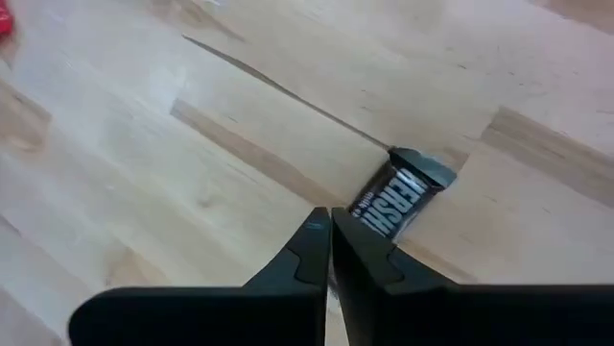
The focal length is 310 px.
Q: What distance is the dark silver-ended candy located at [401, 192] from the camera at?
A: It's about 14.9 cm away.
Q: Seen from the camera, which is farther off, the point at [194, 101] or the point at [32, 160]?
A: The point at [32, 160] is more distant.
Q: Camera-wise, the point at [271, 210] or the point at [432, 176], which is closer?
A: It looks like the point at [432, 176] is nearer.
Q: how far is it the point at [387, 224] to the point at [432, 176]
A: Just about 3.1 cm.
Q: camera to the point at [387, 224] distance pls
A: I'd say 15.2 cm.
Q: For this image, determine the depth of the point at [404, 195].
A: It's roughly 14.9 cm from the lens.
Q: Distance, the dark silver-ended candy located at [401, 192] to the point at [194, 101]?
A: I'd say 12.7 cm.
